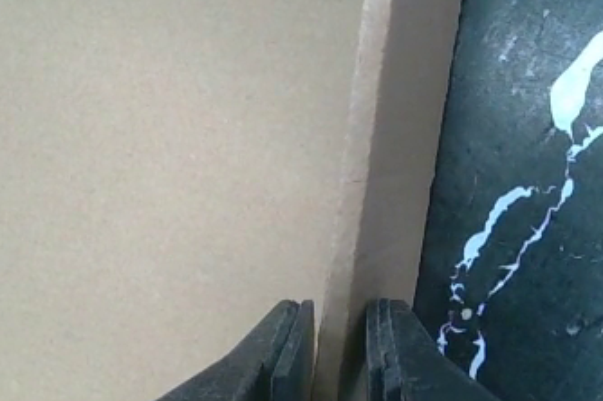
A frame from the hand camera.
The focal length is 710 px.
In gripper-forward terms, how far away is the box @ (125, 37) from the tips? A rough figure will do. Roughly 9 centimetres ahead of the tips.
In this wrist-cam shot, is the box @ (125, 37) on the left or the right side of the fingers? I'd say left.
